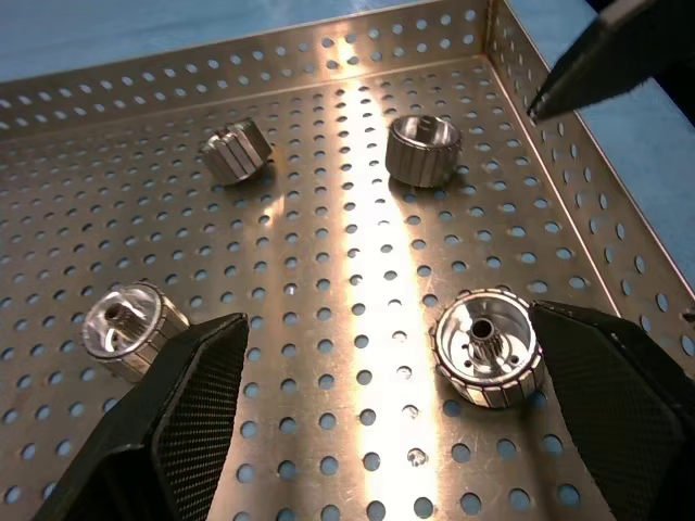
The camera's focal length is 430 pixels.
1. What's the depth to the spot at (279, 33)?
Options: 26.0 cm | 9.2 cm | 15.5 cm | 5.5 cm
26.0 cm
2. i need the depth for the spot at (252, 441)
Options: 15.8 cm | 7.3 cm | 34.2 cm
15.8 cm
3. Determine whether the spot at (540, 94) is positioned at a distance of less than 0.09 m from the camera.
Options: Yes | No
No
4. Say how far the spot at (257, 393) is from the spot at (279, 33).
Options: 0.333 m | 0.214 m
0.214 m
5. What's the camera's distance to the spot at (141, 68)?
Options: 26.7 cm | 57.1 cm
26.7 cm
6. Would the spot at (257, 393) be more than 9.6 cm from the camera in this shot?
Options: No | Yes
Yes
